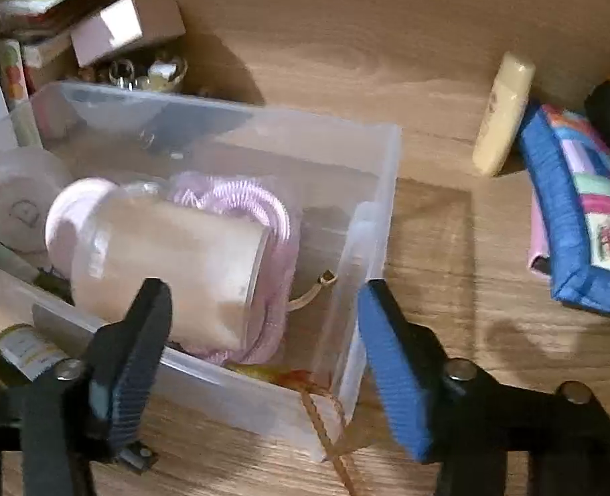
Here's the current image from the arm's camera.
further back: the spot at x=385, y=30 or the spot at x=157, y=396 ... spot at x=385, y=30
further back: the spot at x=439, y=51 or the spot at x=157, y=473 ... spot at x=439, y=51
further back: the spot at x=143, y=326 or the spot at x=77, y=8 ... spot at x=77, y=8
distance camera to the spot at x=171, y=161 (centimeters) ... 28.5
